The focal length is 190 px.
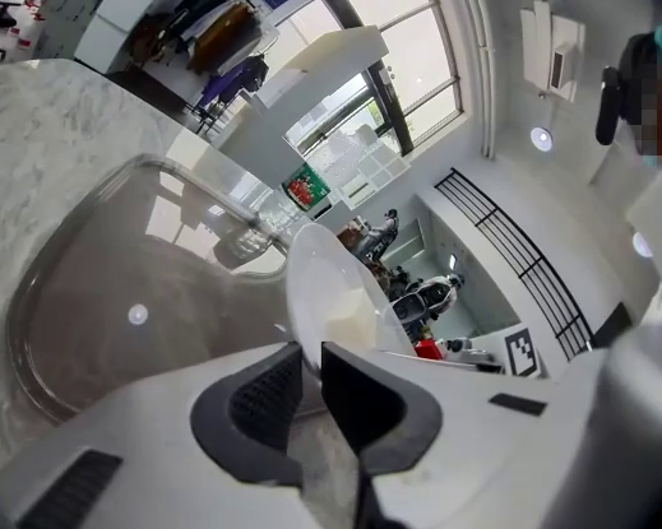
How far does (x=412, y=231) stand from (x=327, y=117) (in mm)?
4648

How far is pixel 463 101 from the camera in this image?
319.5 centimetres

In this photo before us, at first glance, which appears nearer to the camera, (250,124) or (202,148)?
(202,148)

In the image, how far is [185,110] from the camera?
152.0cm

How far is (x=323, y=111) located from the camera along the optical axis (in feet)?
8.59

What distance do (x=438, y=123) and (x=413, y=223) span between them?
3019mm

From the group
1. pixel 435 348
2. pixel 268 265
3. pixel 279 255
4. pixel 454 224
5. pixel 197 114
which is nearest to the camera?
pixel 268 265

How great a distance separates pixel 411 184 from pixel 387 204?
31.47 inches

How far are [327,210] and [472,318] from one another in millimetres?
6130

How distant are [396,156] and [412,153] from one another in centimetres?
157.5

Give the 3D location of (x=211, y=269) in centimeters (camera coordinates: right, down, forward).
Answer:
(-11.2, 0.7, 16.1)

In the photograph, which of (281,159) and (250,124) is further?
(281,159)

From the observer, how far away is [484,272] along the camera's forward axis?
377.2 centimetres

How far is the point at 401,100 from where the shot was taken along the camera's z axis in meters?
2.95

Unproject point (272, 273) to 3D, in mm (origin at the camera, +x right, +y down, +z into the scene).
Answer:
(-77, 13, 247)

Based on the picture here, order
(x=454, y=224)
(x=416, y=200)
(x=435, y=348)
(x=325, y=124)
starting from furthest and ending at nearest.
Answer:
1. (x=416, y=200)
2. (x=454, y=224)
3. (x=325, y=124)
4. (x=435, y=348)

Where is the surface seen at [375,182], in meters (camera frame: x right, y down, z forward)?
(0.730, -1.284, 2.883)

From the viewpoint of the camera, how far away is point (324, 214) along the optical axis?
2.79 metres

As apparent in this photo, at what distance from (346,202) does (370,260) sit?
80.23 inches

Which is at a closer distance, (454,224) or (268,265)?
(268,265)

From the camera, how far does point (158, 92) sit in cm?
111.4

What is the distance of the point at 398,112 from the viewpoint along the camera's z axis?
3061 millimetres

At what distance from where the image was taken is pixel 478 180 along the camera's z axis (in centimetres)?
416.0
